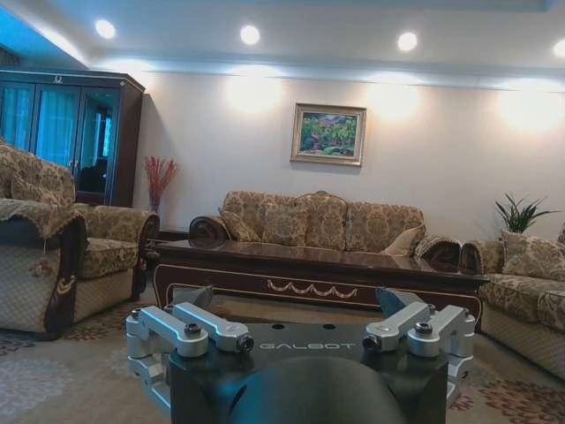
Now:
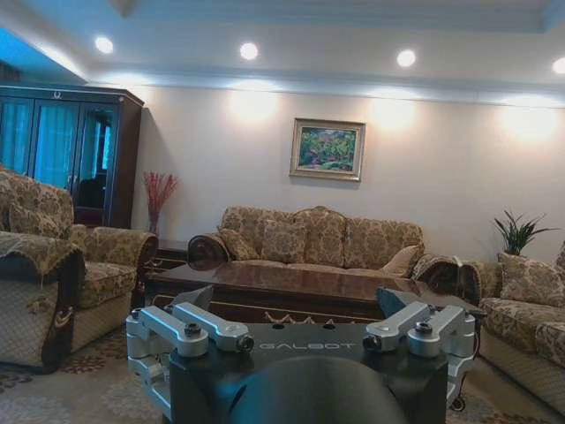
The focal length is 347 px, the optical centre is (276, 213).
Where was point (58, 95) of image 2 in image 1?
[59, 80]
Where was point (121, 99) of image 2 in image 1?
[122, 83]
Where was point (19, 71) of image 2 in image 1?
[20, 57]
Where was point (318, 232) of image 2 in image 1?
[319, 216]
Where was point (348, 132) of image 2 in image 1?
[349, 118]
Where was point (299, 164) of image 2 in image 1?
[300, 149]
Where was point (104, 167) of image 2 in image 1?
[105, 154]
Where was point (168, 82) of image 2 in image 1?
[169, 68]
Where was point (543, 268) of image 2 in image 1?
[545, 244]
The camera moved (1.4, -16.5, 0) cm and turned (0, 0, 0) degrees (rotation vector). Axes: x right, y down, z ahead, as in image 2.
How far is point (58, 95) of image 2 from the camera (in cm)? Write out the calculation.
In image 1: (59, 80)
Lens distortion: small
Corrected for the turn = (59, 80) rotated by (0, 0, 0) degrees = (59, 80)
Disparity in y = 80 - 95 = -15 px
Pixels from centre = 80 - 213 = -133 px
Depth = (focal length × move down - pixels from centre × move ahead) / disparity = (347 × (-16.5) - (-133) × 0) / (-15) = (-5725.5 - 0) / (-15) = -5725.5 / (-15) = 381.7 cm
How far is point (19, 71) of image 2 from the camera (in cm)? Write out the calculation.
In image 1: (20, 57)
Lens distortion: small
Corrected for the turn = (20, 57) rotated by (0, 0, 0) degrees = (20, 57)
Disparity in y = 57 - 71 = -14 px
Pixels from centre = 57 - 213 = -156 px
Depth = (focal length × move down - pixels from centre × move ahead) / disparity = (347 × (-16.5) - (-156) × 0) / (-14) = (-5725.5 - 0) / (-14) = -5725.5 / (-14) = 409.0 cm
